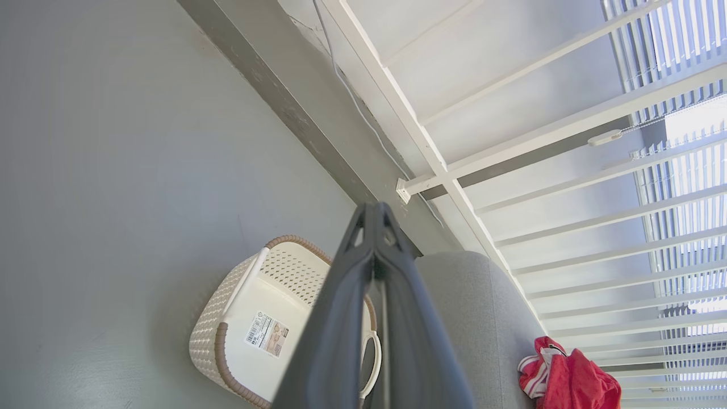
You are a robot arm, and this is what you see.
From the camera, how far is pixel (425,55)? 90.9 centimeters or so.
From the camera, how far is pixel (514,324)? 60.6 centimeters or so.
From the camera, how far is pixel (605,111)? 66.2 centimeters or so.
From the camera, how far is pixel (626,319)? 128.4 centimeters or so.
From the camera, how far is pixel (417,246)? 94.2 centimeters or so.
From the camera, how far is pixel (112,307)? 35.3 centimeters or so.
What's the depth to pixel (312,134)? 73.4 centimeters.
